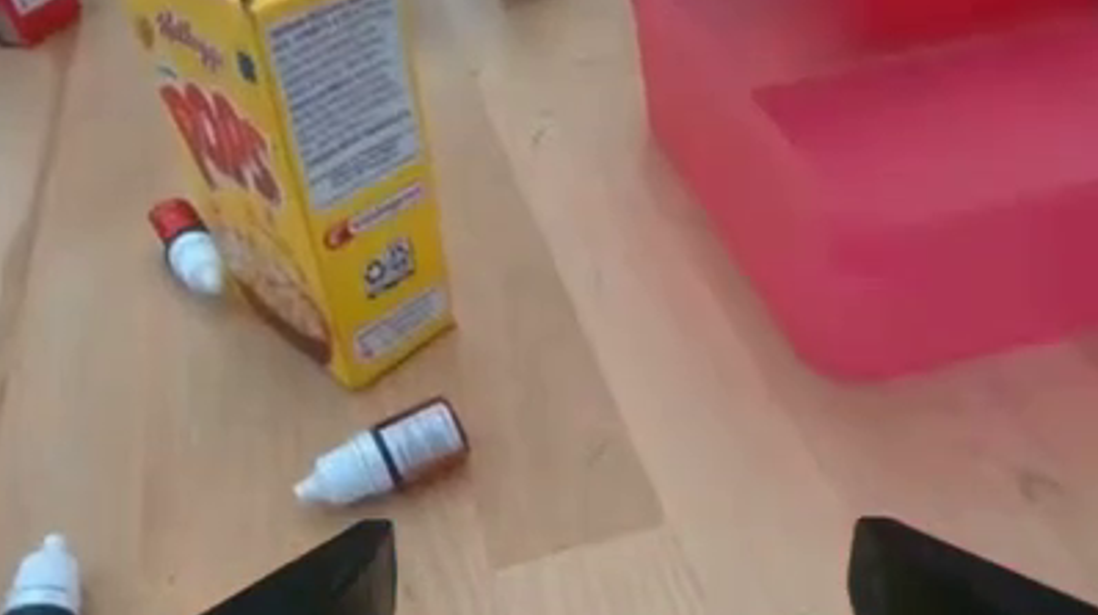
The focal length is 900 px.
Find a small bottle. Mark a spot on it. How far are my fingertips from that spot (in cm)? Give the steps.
Where the fingertips would meet: at (621, 557), depth ≈ 10.9 cm
Small bottle: at (409, 448), depth ≈ 24.2 cm
Forward = object depth - fingertip depth = 24.2 - 10.9 = 13.3 cm
Right of the fingertips ≈ -4.4 cm
Down from the fingertips ≈ -0.7 cm
Straight-line distance = √(forward² + right² + down²) = √(13.3² + (-4.4)² + (-0.7)²) = 14.0 cm
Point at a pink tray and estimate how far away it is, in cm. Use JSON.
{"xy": [966, 97], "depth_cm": 36.5}
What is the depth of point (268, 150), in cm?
21.9
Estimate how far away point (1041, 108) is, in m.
0.357
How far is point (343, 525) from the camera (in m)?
0.248
